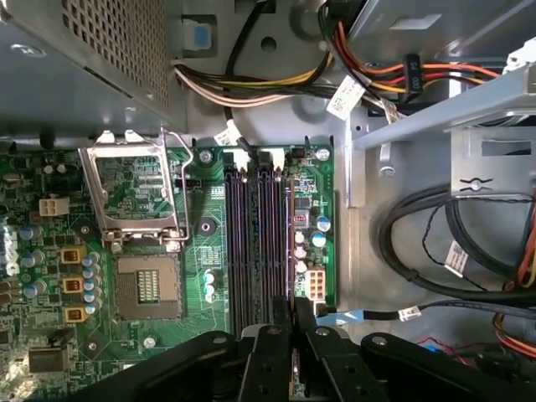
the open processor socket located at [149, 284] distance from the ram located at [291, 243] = 4 inches
